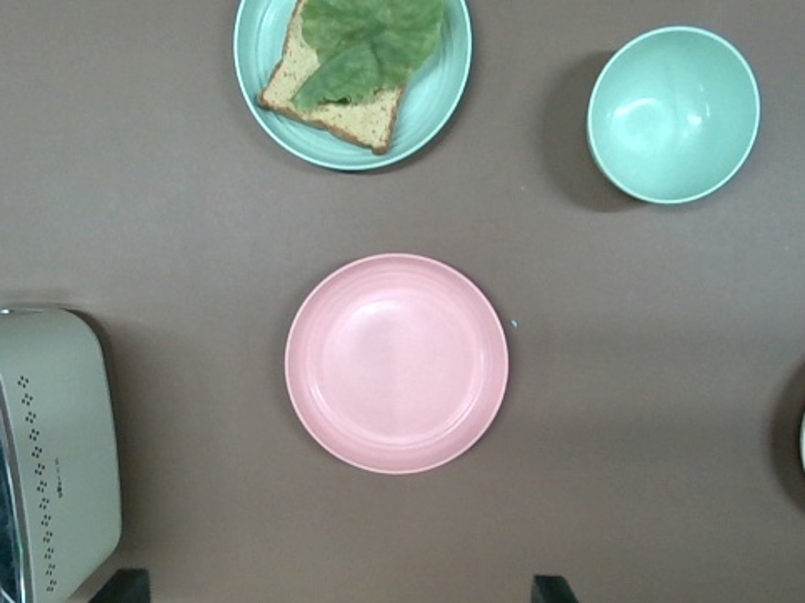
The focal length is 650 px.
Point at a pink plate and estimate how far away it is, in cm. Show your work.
Location: (397, 363)
Opposite edges: (285, 363), (509, 363)
Size in pixels = 509 − 285 = 224 px
True size ≈ 20.3 cm
Distance = focal length × true size ÷ size in pixels = 650 × 20.3 ÷ 224 = 58.9 cm
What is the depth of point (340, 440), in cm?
60.2
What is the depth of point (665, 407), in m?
0.598
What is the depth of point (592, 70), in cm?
55.6
